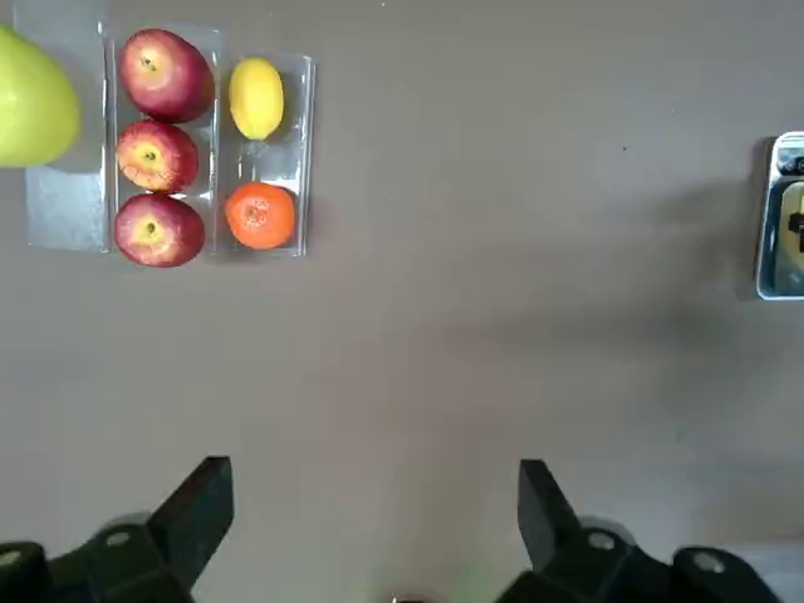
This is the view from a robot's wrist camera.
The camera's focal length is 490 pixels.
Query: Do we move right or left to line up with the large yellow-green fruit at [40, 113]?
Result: Left, that's it.
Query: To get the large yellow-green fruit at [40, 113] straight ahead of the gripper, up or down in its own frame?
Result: Shift up.
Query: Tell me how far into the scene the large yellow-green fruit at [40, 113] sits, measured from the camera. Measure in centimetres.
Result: Estimated at 39.7 centimetres.
